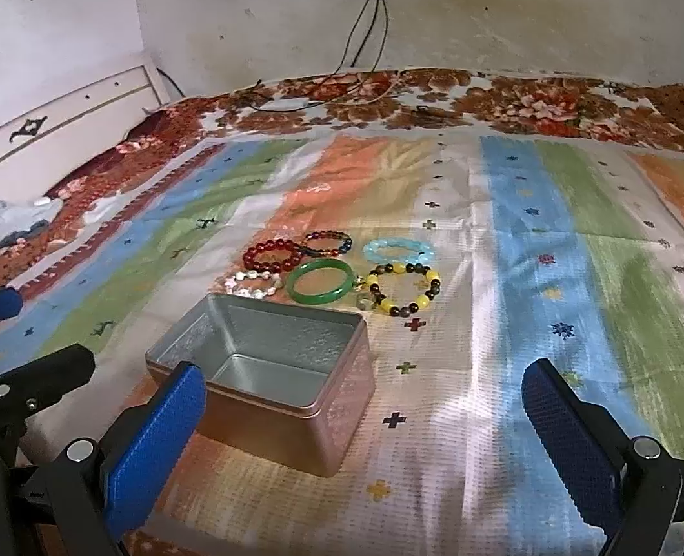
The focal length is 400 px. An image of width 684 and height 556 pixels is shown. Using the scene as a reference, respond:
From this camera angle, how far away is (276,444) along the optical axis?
23.6cm

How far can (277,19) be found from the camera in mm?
1080

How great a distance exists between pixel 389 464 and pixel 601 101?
42.18 inches

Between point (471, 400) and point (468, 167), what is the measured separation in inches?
18.40

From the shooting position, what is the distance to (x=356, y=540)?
201 mm

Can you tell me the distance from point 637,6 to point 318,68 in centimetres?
106.2

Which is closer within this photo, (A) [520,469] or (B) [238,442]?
(A) [520,469]

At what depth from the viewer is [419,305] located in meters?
0.38

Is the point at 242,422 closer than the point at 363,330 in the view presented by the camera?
Yes

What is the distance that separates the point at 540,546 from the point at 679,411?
0.17 metres

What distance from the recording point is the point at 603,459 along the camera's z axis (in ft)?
0.20

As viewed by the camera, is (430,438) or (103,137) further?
(103,137)

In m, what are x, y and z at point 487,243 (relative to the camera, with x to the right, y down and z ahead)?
(0.173, -0.041, 0.450)

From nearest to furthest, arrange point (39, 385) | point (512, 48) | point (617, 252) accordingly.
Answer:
1. point (39, 385)
2. point (617, 252)
3. point (512, 48)

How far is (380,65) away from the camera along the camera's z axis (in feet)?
3.61

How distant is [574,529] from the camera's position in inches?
6.84

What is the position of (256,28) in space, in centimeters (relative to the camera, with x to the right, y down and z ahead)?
(-30.1, -82.3, 111.5)

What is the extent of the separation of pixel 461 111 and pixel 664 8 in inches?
32.18

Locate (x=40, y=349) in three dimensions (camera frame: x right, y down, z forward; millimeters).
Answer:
(-365, 89, 371)

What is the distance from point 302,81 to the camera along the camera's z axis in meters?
1.16

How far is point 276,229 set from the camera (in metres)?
0.55

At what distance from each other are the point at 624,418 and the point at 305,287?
0.34 meters

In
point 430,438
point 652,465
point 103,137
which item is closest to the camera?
point 652,465
